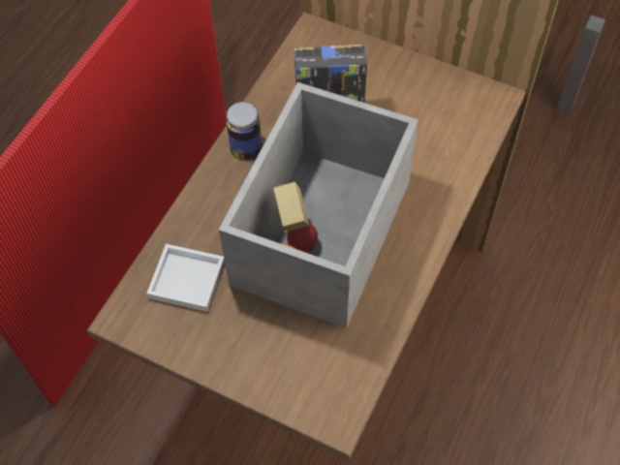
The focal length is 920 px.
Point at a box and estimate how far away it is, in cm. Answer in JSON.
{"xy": [291, 206], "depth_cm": 182.9}
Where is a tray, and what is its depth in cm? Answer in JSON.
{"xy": [186, 277], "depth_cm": 190.3}
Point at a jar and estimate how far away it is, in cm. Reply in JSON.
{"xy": [243, 131], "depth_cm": 196.9}
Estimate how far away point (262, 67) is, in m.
3.181
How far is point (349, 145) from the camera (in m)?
1.975
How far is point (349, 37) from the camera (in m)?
2.245
